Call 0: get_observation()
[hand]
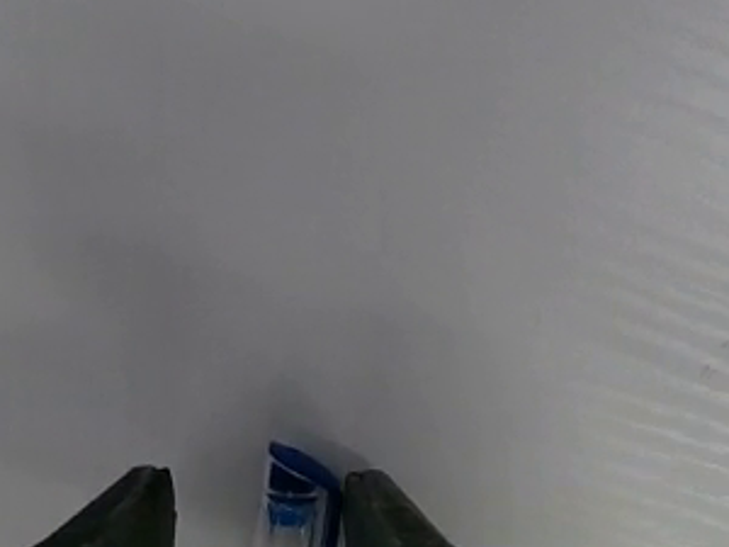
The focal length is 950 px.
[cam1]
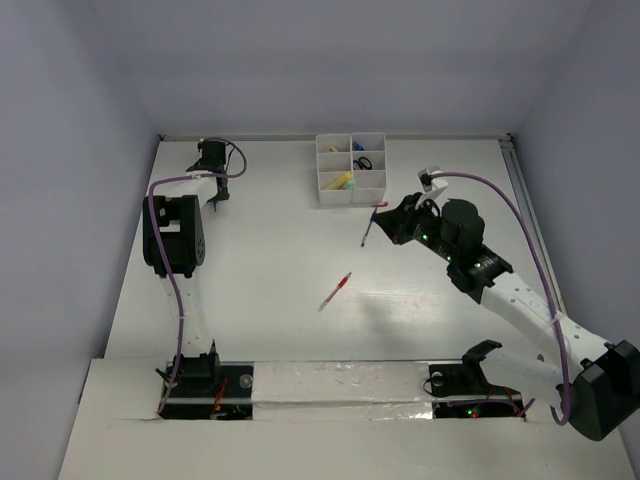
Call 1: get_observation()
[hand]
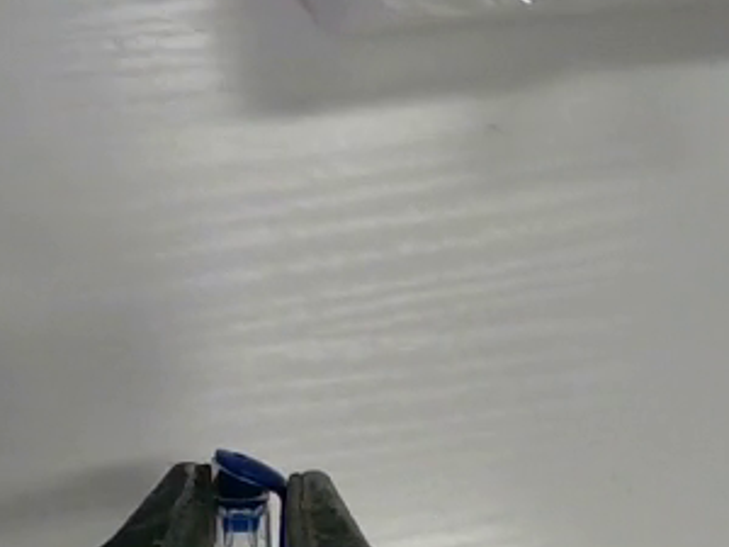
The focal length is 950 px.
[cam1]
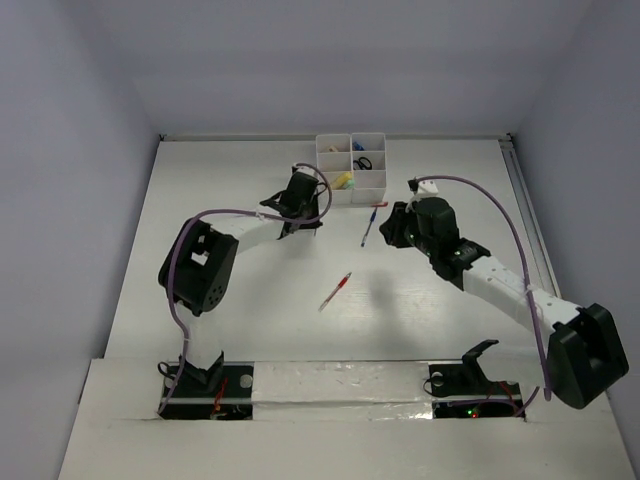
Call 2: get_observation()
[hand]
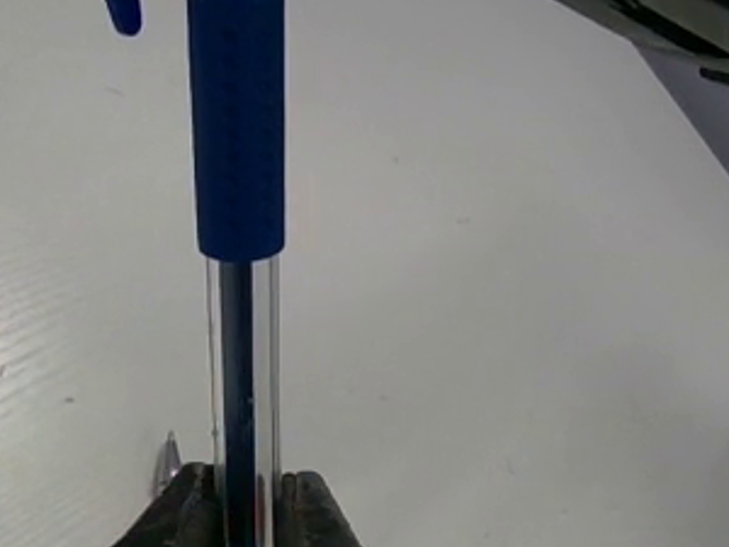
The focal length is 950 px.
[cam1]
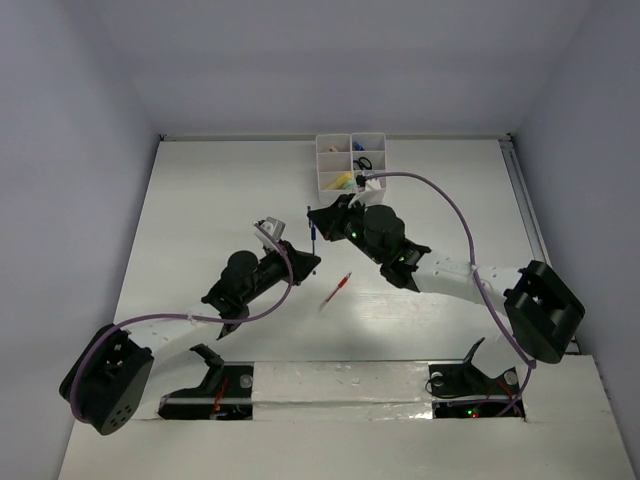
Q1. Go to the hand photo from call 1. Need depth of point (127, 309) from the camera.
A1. 172 millimetres.

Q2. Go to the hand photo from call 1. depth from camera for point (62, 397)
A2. 169 millimetres.

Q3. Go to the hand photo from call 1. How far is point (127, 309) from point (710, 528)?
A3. 136 millimetres.

